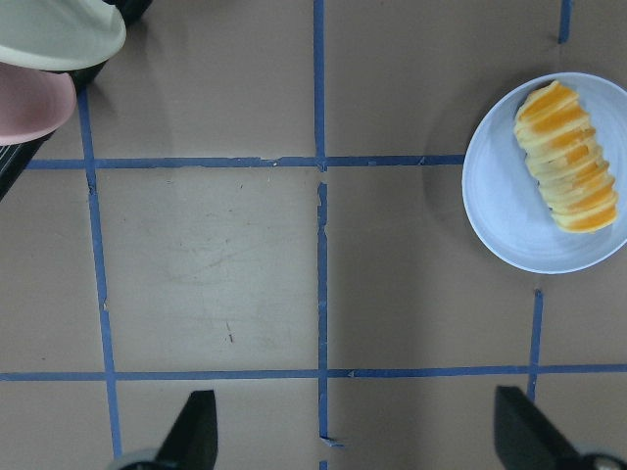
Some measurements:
**Question:** Quick one: lateral offset from the jaws to the plate located at 507,212? Round it. Tell me briefly.
**Answer:** From here, 19 centimeters to the right.

**Question:** How far does the camera sit from the bread located at 554,129? Round it. Tell me briefly.
**Answer:** 43 centimeters.

**Question:** My fingers vs the bread located at 554,129: how far apart, left to right? Round it. Answer in a sentence.
**Answer:** My estimate is 21 centimeters to the right.

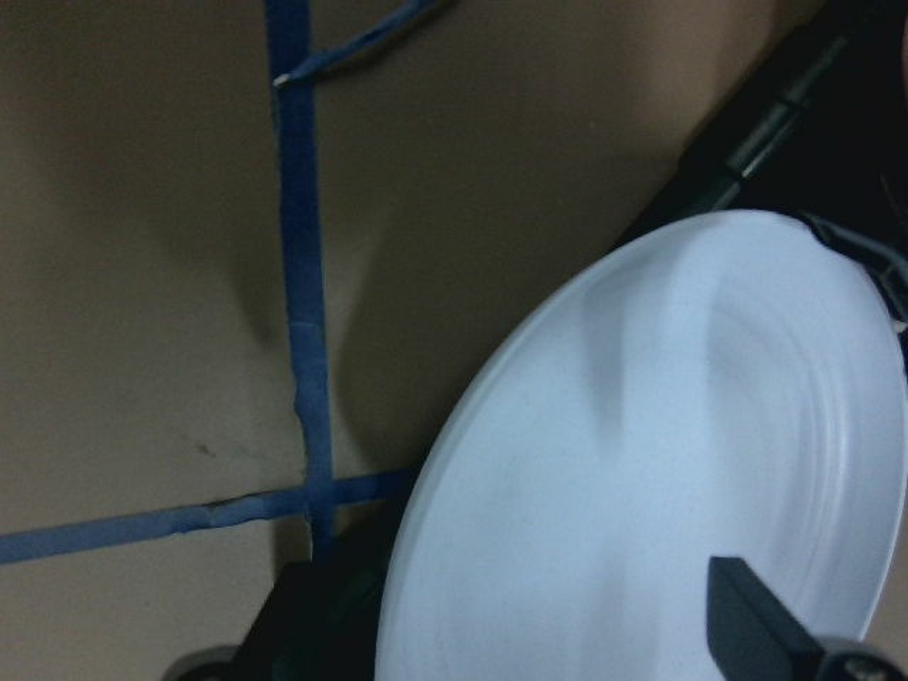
**Question:** Quick one: lateral offset from the jaws to the plate located at 698,403? Round it. Tell me briefly.
**Answer:** From here, 6 centimeters to the right.

**Question:** How far does the camera sit from the plate located at 698,403? Round it. Tell me briefly.
**Answer:** 21 centimeters.

